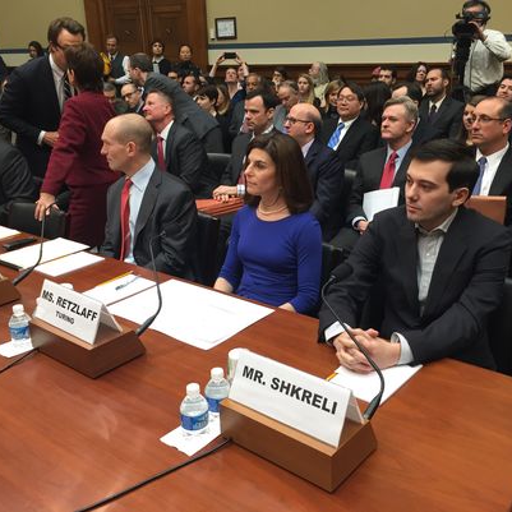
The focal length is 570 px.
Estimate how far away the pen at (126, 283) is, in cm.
201.2
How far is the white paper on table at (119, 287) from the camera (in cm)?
197.2
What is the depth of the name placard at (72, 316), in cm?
147.2
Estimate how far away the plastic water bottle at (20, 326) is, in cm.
161.9
